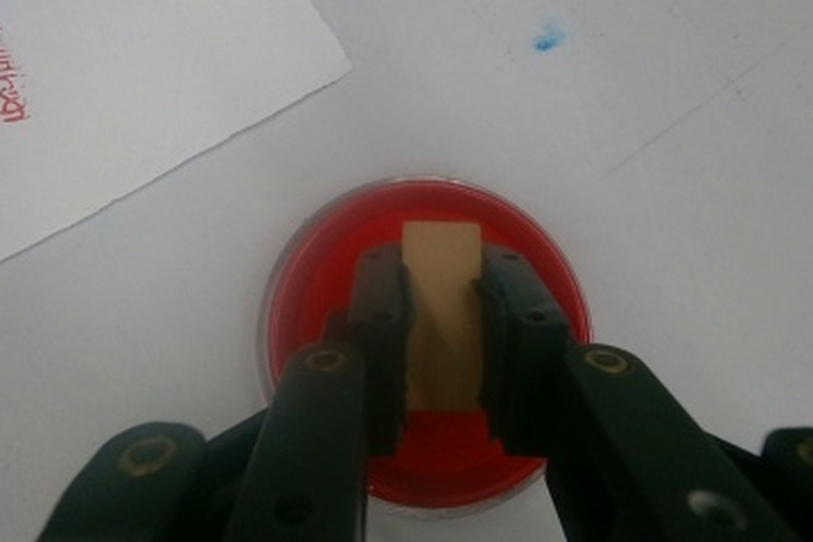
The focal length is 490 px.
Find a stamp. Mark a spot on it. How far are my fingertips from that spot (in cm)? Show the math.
Where the fingertips would meet: at (435, 299), depth ~ 11.2 cm
Stamp: at (439, 306), depth ~ 9.2 cm
Ahead = object depth - fingertip depth = 9.2 - 11.2 = -2.0 cm
Right of the fingertips ~ -0.1 cm
Down from the fingertips ~ 0.0 cm
Straight-line distance = sqrt(ahead**2 + right**2 + down**2) = sqrt((-2.0)**2 + (-0.1)**2 + 0.0**2) = 2.0 cm
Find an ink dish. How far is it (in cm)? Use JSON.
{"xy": [306, 281], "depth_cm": 11.3}
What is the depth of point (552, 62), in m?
0.156
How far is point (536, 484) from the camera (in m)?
0.122
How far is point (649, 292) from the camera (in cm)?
14.0
